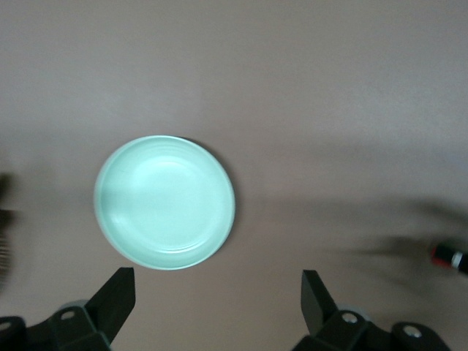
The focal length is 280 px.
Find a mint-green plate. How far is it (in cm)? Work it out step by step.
Location: (164, 202)
Endpoints: (94, 202), (234, 202)
Size in the image = 234 - 94 = 140 px
Physical size ≈ 20.1 cm
Distance = focal length * physical size / size in the image = 280 * 20.1 / 140 = 40.2 cm
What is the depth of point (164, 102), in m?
0.40
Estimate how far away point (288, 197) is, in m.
0.42
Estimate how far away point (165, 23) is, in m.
0.38
